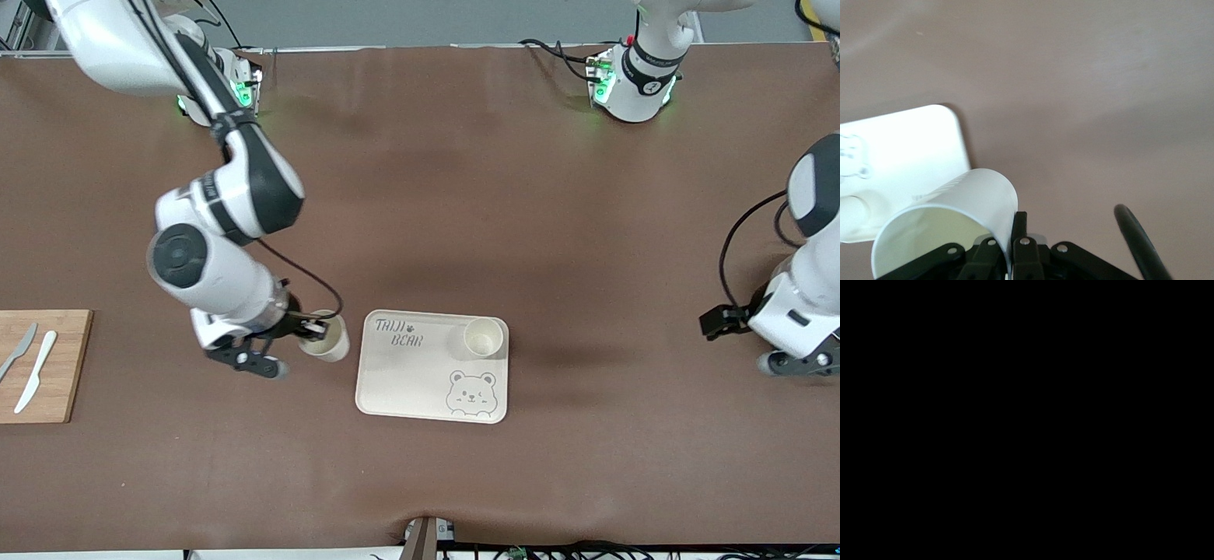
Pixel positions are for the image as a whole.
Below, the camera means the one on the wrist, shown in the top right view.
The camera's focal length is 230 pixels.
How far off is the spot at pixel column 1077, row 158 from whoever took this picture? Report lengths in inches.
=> 14.0
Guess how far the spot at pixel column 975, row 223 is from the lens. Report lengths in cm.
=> 18.1
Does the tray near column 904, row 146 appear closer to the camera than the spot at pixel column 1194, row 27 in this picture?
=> no
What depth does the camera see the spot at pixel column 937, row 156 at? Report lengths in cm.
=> 38.1
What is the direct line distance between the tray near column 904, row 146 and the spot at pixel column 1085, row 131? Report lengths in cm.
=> 30.3
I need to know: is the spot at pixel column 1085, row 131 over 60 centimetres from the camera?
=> no
